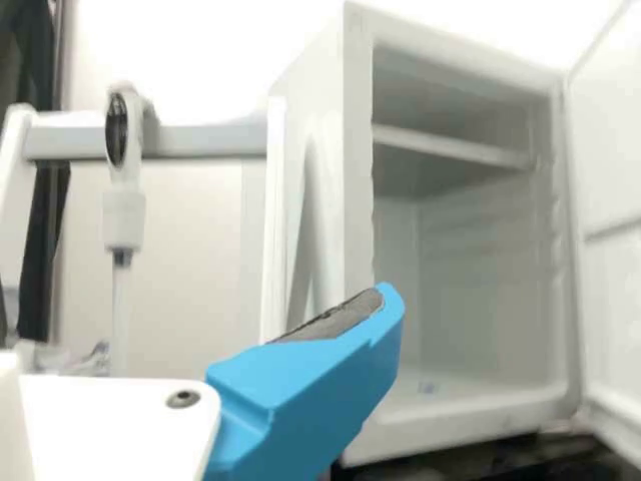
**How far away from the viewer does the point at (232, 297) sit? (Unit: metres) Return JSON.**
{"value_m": 1.103}

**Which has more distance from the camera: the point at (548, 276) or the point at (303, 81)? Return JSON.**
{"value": "point at (548, 276)"}

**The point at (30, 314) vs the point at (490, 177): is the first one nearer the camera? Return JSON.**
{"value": false}

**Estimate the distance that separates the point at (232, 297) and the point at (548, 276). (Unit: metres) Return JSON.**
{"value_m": 0.765}

